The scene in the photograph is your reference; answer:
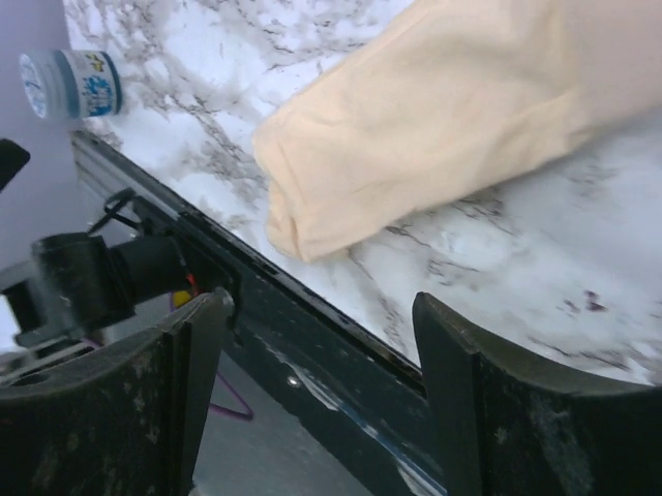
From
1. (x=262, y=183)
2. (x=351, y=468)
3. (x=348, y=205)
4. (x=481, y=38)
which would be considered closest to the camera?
(x=481, y=38)

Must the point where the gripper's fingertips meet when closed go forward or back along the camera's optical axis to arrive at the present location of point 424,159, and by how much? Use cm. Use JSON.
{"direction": "forward", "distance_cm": 4.0}

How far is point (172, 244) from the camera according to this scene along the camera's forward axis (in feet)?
1.33

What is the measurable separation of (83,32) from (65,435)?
1.694 ft

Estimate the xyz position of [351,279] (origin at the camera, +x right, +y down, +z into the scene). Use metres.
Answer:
(0.011, 0.019, 0.271)

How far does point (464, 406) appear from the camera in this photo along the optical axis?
9.2 centimetres

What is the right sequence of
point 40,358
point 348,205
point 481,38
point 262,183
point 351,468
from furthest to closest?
point 40,358
point 351,468
point 262,183
point 348,205
point 481,38

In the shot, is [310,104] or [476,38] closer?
[476,38]

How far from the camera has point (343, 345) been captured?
30.0 cm

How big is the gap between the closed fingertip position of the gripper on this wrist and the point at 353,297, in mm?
128

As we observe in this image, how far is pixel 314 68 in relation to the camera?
0.24m

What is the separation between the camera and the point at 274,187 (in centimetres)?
26.7

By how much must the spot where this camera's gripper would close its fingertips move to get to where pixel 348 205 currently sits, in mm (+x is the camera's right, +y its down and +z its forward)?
(13, -44, 72)

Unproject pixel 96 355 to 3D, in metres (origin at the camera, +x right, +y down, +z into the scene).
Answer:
(-0.054, 0.024, 0.091)

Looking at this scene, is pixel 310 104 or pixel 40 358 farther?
pixel 40 358

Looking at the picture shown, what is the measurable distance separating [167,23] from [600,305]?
0.36 meters

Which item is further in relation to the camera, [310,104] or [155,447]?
[310,104]

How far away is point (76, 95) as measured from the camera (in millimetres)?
392

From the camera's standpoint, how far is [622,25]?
0.14m

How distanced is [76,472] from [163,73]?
0.36 metres

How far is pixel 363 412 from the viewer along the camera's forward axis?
0.31 meters

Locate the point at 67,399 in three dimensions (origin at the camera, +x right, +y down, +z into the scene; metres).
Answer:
(-0.042, 0.023, 0.063)

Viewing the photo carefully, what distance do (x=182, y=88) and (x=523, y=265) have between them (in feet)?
0.98

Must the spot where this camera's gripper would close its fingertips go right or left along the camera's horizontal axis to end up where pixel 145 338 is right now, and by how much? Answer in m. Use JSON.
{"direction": "left", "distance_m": 0.041}

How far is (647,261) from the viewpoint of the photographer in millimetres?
155

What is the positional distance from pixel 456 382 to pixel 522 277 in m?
0.11

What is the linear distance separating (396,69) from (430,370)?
13.7cm
